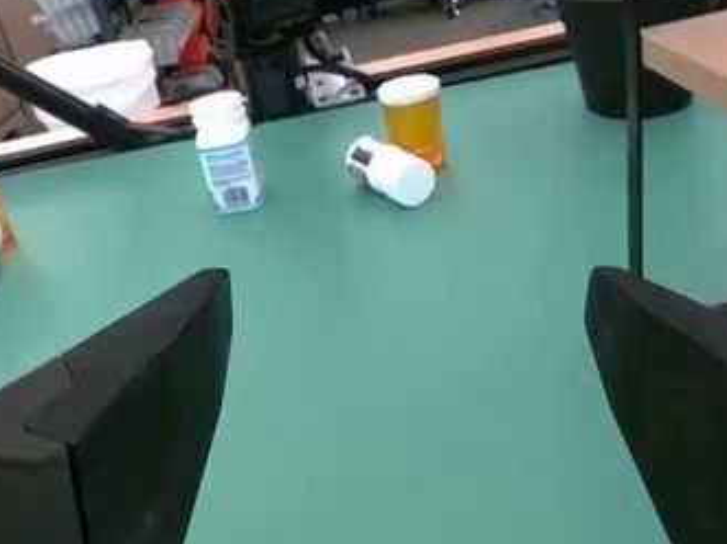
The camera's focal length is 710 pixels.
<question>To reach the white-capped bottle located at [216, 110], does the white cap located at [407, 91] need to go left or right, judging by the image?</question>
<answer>Left.</answer>
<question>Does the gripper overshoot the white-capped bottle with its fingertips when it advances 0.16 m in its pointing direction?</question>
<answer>No.</answer>
